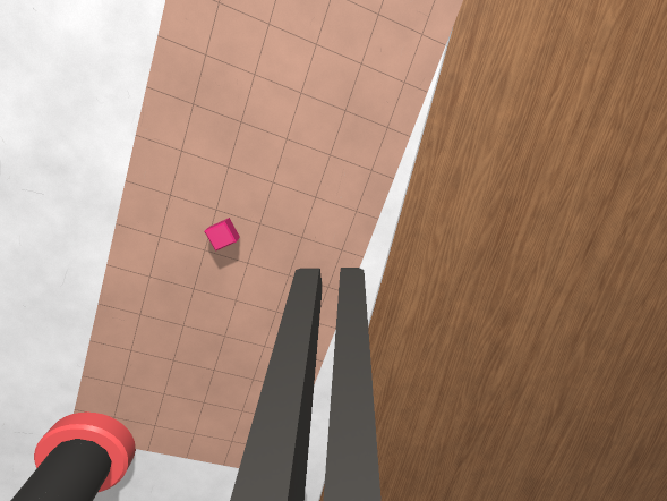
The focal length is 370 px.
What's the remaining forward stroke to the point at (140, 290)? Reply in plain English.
15.1 cm forward.

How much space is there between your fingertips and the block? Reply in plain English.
The fingertips are 25.2 cm from the block.

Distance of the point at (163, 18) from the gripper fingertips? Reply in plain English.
approx 31.1 cm

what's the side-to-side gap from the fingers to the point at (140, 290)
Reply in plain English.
Should be 20.4 cm to the left.

